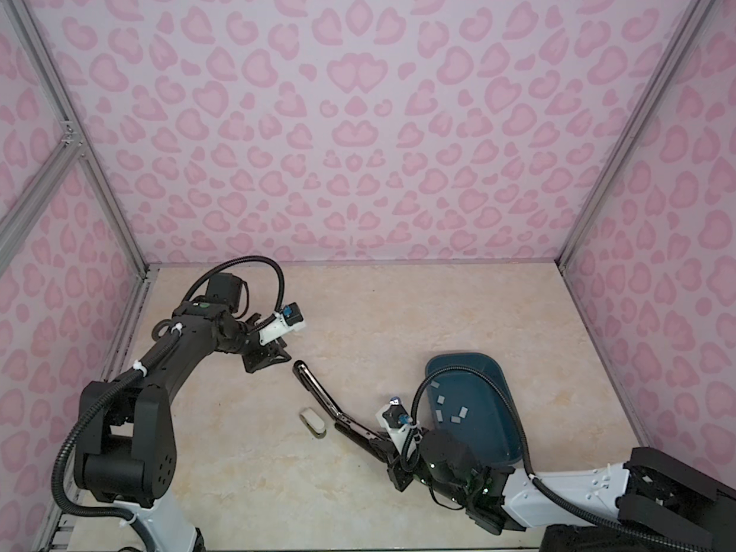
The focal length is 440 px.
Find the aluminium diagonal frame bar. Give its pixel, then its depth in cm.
(38, 189), 81.5 cm
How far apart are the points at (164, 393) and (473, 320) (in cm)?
82.0
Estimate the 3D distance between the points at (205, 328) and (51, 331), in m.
0.47
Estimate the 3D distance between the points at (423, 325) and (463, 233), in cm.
29.2
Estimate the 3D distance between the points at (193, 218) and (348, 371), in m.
0.56
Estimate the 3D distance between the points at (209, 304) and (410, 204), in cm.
64.4
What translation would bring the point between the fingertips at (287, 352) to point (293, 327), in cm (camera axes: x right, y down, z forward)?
2.1, -5.7, -9.3
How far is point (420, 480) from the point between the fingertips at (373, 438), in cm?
13.7
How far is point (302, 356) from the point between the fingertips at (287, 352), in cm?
14.5
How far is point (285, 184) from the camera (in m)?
1.08
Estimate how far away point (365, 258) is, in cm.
126.2
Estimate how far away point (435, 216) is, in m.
1.16
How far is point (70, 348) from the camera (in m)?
0.96
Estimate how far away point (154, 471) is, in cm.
47.7
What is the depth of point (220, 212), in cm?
114.4
